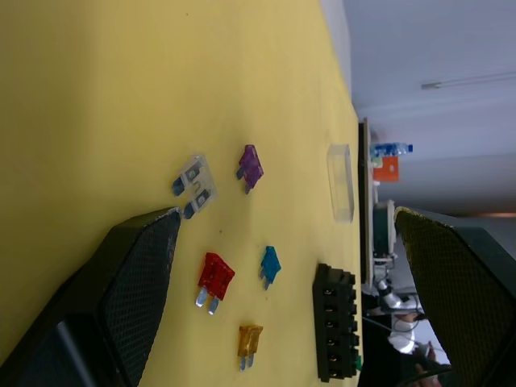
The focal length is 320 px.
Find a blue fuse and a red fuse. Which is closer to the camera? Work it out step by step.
Blue fuse: at (271, 266), depth: about 18.0 cm
Red fuse: at (218, 274), depth: about 12.4 cm
Compare the depths: 12.4 < 18.0
Closer to the camera: red fuse
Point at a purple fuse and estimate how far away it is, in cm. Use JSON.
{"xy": [250, 167], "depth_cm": 15.6}
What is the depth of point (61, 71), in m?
0.073
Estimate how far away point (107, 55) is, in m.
0.085
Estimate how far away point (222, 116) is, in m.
0.142
